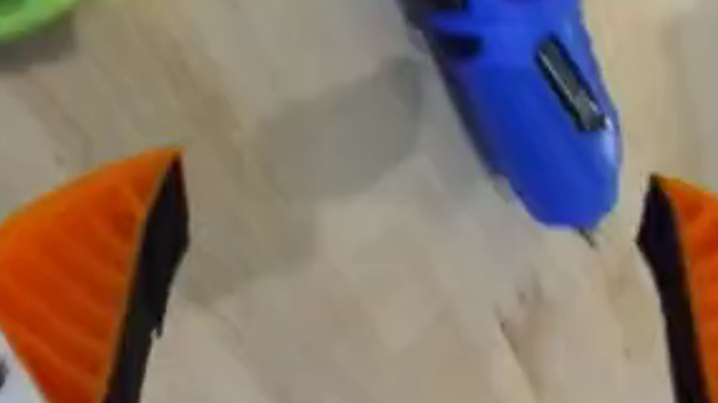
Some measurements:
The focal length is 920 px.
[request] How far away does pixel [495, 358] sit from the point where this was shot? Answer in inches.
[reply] The depth is 16.3 inches.
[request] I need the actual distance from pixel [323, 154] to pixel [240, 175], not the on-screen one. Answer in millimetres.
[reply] Close to 30 millimetres.
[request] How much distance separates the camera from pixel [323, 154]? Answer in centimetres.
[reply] 30.0 centimetres or so.
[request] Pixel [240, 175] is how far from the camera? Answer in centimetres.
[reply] Roughly 28.4 centimetres.
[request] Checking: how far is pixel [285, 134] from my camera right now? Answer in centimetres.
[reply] That's 28.7 centimetres.
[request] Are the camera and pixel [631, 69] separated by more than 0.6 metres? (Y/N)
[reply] N.
